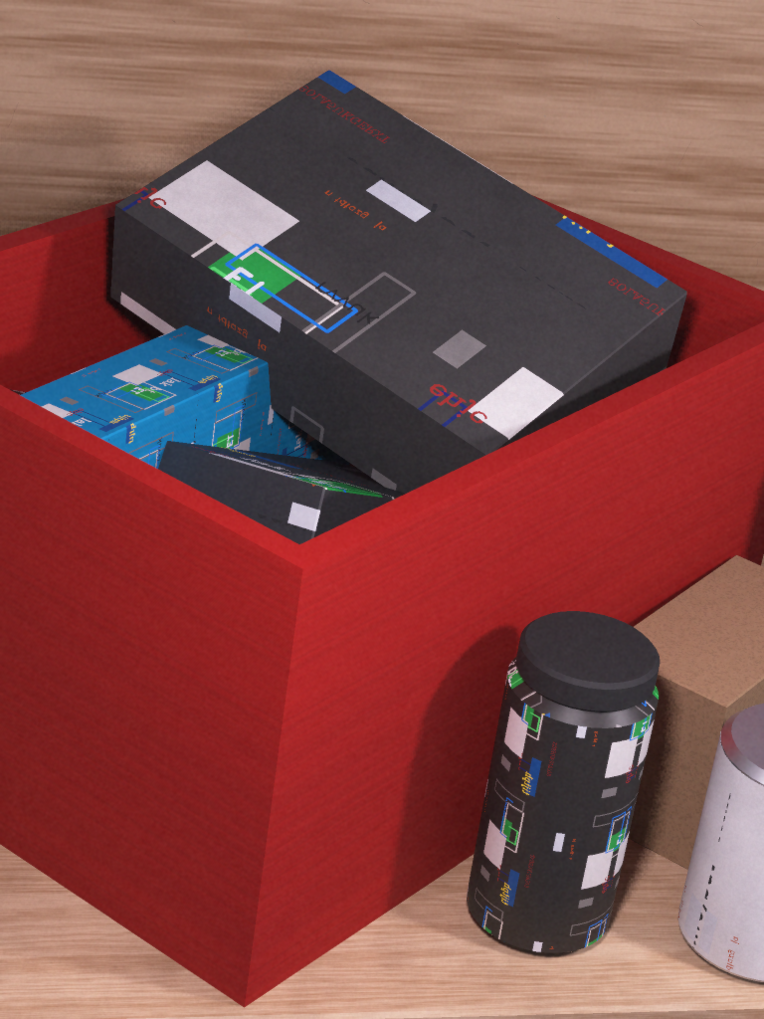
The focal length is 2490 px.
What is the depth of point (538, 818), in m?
1.088
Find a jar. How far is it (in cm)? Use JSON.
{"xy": [563, 781], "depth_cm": 107.6}
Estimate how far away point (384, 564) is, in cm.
101.2
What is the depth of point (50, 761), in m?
1.104
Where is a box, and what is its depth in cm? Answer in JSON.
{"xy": [389, 285], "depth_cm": 117.5}
